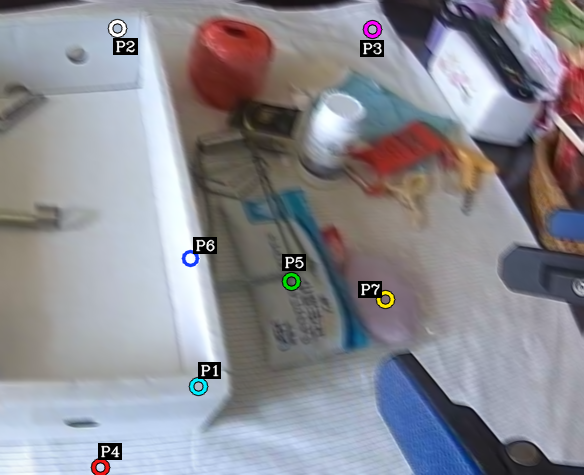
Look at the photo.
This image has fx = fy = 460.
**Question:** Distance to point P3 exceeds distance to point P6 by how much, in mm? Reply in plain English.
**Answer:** Roughly 455mm.

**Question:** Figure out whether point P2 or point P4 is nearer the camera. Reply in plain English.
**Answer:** I'd say point P4.

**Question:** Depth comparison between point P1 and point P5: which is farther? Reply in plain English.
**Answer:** That would be point P5.

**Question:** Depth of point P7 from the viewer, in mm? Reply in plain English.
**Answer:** It's about 400mm away.

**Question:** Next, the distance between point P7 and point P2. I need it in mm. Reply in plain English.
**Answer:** ~385mm

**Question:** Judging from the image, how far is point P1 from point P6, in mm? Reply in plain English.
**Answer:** Roughly 92mm.

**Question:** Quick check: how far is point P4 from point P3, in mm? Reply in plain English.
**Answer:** Around 754mm, point to point.

